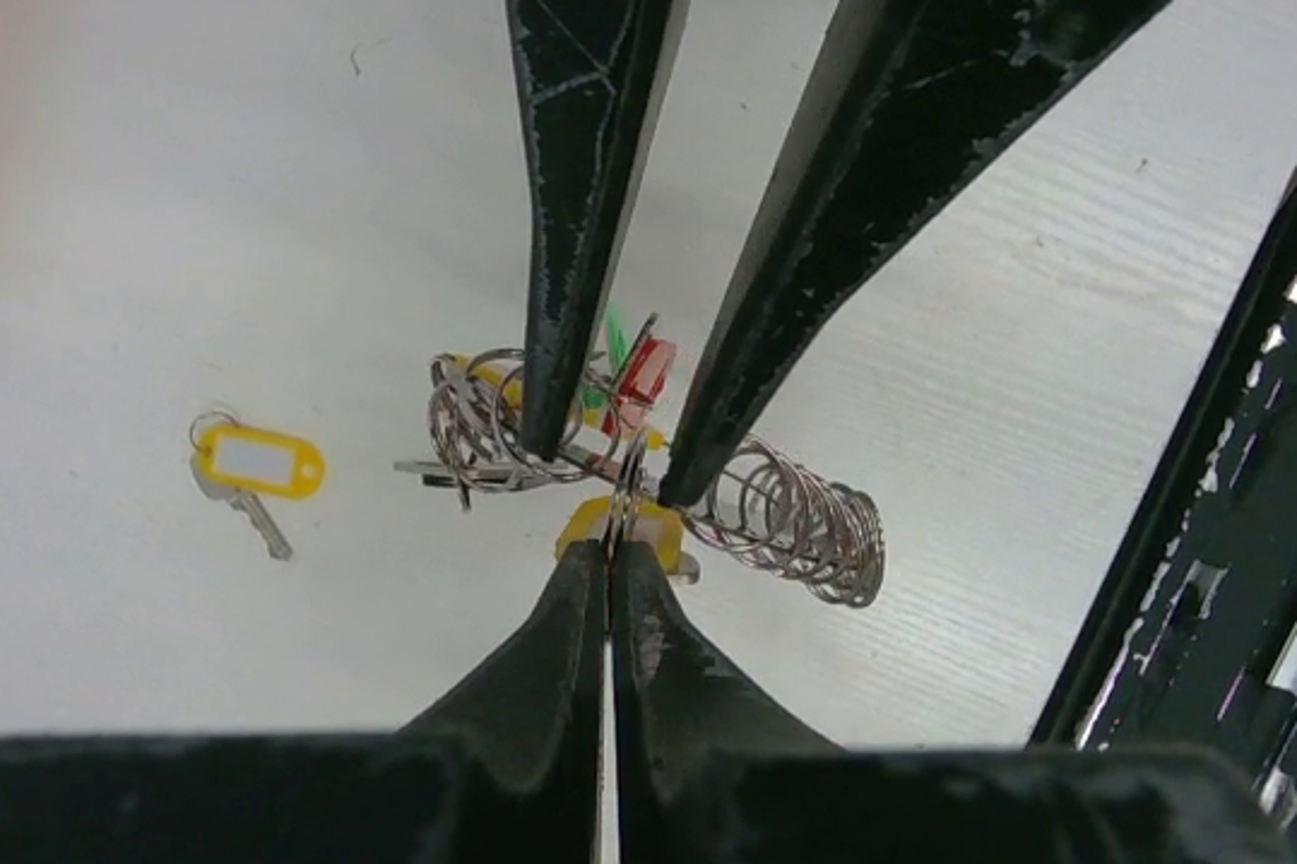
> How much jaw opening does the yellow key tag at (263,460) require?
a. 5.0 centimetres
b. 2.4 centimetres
b
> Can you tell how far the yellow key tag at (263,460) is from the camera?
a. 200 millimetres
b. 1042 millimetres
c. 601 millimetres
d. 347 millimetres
d
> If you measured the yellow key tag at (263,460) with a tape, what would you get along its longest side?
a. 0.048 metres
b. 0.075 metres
a
